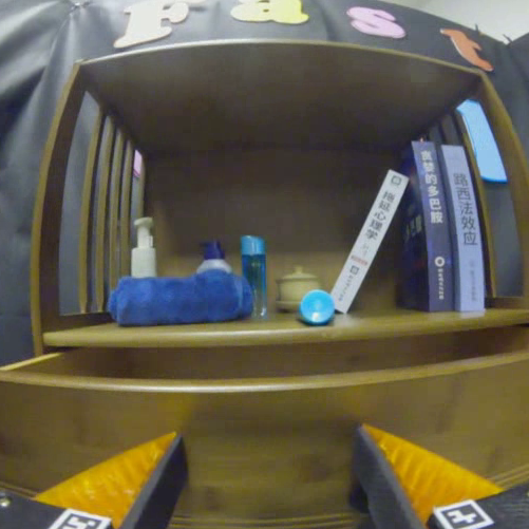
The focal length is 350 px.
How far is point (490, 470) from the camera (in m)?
0.15
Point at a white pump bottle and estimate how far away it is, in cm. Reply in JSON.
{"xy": [143, 249], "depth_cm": 53.8}
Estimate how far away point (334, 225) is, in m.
0.64
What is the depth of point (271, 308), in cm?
61.0
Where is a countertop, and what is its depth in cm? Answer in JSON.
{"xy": [428, 321], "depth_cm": 31.8}
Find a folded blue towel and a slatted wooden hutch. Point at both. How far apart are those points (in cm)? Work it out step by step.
Folded blue towel: pixel (178, 299), depth ≈ 38.7 cm
Slatted wooden hutch: pixel (90, 210), depth ≈ 38.8 cm
Offset across the image ≈ 18.2 cm
Depth offset = 38.8 − 38.7 = 0.1 cm
Distance = √(offset across the image² + depth offset²) = √(18.2² + 0.1²) = 18.2 cm
